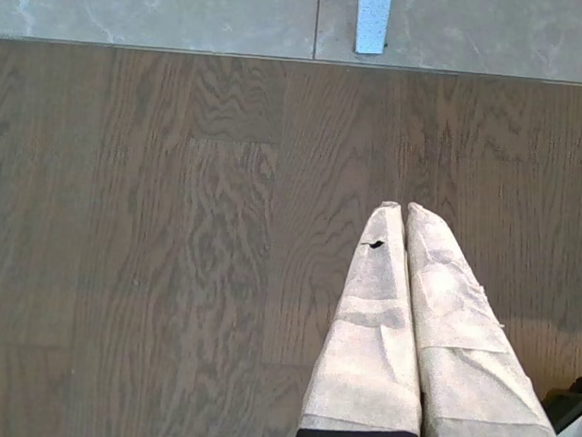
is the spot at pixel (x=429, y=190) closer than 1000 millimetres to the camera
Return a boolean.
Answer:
True
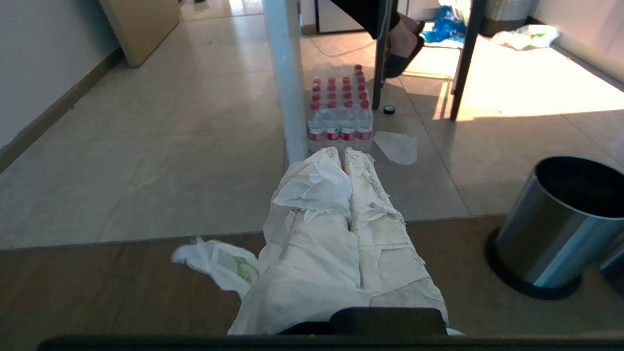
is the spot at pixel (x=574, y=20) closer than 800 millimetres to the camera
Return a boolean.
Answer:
False
